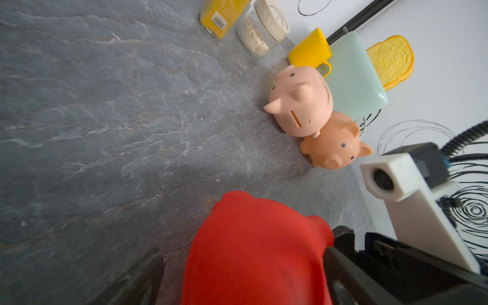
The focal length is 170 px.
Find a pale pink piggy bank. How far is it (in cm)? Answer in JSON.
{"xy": [300, 97], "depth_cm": 26.1}
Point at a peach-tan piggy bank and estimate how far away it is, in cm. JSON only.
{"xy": [338, 146], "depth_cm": 31.4}
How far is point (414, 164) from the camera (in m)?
0.13
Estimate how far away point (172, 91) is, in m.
0.19
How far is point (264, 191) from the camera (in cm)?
24.4
